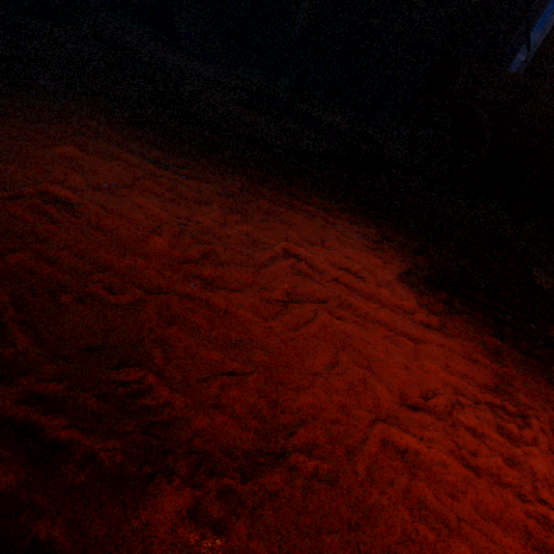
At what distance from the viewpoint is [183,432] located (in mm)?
1315

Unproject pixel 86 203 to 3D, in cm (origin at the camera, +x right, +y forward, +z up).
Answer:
(-101, 225, 38)

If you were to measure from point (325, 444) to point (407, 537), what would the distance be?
350 mm

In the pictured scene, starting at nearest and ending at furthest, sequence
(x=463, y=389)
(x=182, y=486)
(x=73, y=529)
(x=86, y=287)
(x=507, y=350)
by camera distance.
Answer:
(x=73, y=529) → (x=182, y=486) → (x=86, y=287) → (x=463, y=389) → (x=507, y=350)

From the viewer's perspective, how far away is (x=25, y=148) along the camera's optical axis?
8.40 feet

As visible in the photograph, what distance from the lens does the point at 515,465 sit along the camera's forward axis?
1849mm

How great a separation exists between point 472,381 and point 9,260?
219cm

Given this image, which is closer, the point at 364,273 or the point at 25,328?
the point at 25,328

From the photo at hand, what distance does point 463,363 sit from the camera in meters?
2.42

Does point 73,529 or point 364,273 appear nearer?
point 73,529

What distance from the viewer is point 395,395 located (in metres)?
1.94

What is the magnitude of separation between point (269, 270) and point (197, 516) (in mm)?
1461

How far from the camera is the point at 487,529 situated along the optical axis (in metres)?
1.50

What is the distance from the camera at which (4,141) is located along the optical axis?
254cm

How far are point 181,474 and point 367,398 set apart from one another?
2.95 feet

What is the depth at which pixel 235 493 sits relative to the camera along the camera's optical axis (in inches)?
48.1

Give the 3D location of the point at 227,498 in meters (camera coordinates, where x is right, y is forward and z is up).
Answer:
(-0.14, 1.20, -0.61)

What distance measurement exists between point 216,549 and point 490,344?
7.24 feet

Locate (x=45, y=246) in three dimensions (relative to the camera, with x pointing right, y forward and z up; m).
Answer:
(-1.00, 1.83, 0.13)

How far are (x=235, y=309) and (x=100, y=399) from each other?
82 centimetres

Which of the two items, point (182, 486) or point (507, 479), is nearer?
point (182, 486)

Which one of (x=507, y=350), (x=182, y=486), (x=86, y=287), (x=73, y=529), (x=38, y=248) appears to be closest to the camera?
(x=73, y=529)

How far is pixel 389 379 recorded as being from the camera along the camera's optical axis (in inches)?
79.4
